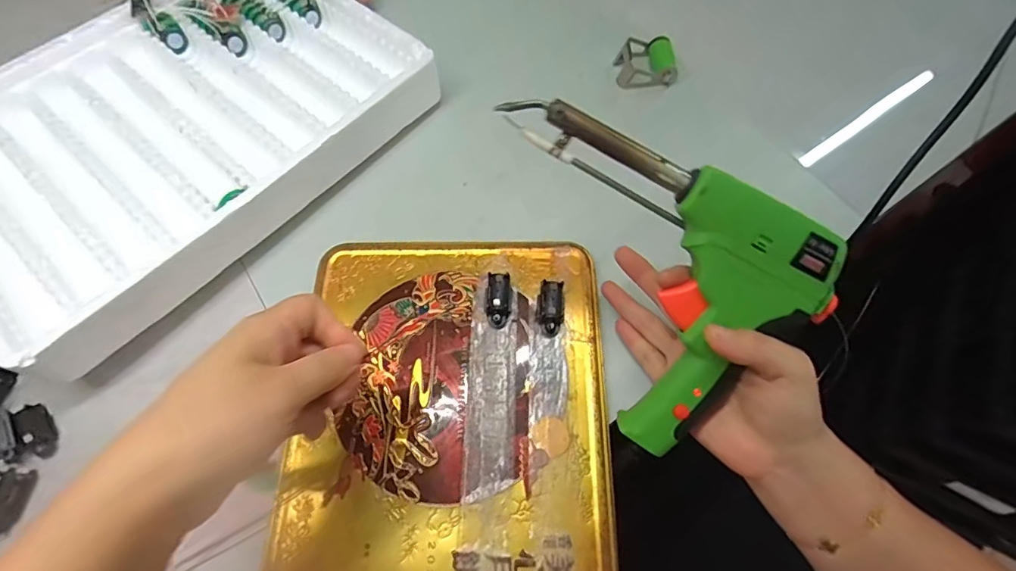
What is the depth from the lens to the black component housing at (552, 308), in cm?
32.6
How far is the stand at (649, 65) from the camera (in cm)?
42.9
